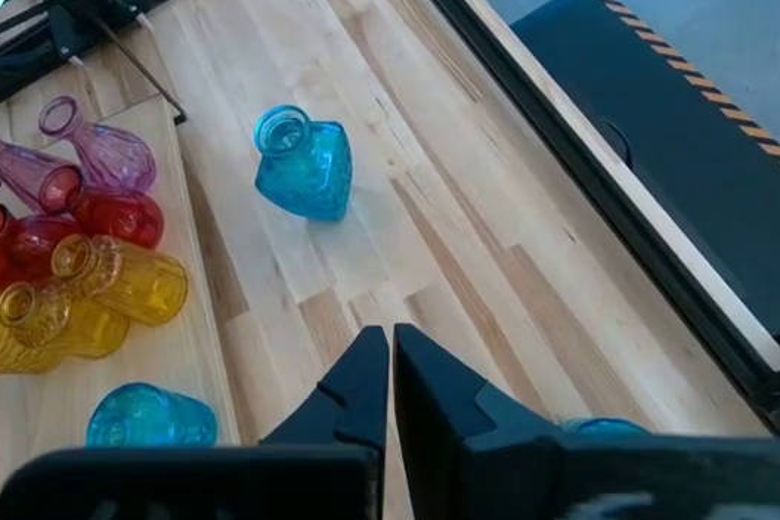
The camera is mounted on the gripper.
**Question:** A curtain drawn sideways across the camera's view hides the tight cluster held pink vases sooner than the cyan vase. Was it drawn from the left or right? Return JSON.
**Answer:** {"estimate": "left"}

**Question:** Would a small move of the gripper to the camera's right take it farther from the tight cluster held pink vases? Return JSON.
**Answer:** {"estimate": "yes"}

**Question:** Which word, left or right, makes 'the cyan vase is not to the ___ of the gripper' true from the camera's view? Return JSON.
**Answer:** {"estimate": "right"}

